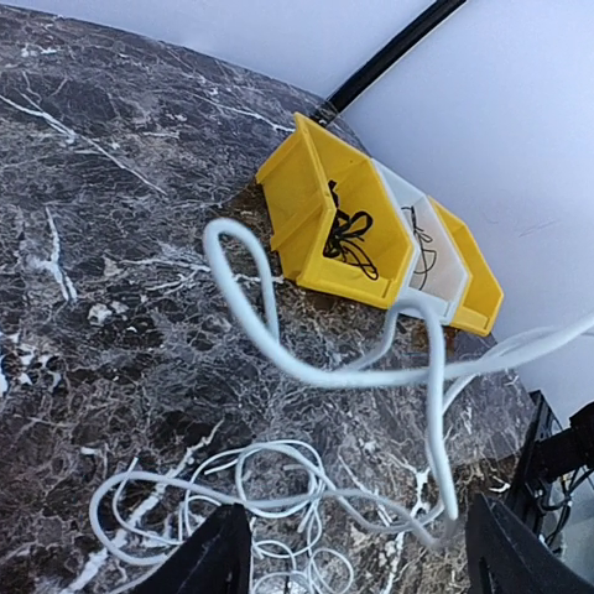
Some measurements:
Given the fingertips' 70 cm straight-line range, does the outer yellow bin near (312, 157) lie in range?
A) No
B) Yes
B
Pick right or left: which side of the white bin near (443, 287) is the outer yellow bin near (312, 157) on in the image?
A) right
B) left
B
In the image, to move the white bin near (443, 287) to the outer yellow bin near (312, 157), is the direction down or up?
A) up
B) down
A
moving the gripper 62 cm forward: do the fingertips end up past the white bin near (443, 287)?
A) No
B) Yes
B
